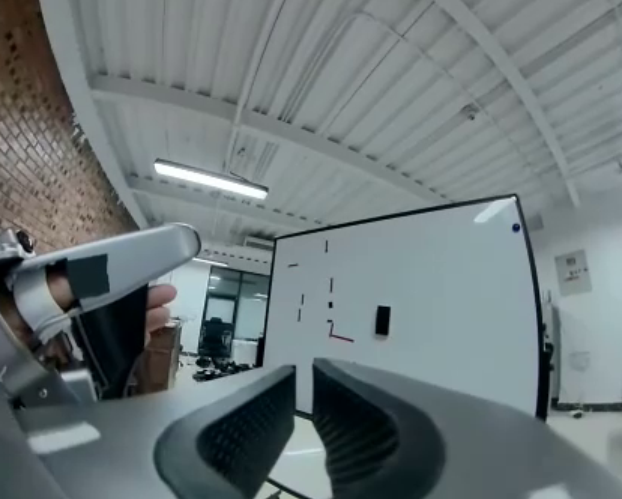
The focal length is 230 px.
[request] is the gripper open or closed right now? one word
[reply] Open
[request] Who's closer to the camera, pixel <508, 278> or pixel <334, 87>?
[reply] pixel <508, 278>
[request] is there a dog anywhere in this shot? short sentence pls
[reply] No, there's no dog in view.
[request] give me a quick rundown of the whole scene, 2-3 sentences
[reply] Indoor space with a white corrugated ceiling, a lit strip light and a brick wall on the left. A big white board with a dark frame fills the right-centre, with several small dark and red marks or pieces and a black rectangular item on it. Two dark ribbed gripper fingers are at the bottom, and part of someone's hand shows at left next to some grey hardware.
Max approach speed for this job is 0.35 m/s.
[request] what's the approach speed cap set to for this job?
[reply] 0.35 m/s
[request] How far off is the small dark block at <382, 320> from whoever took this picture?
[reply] ~85.9 centimetres
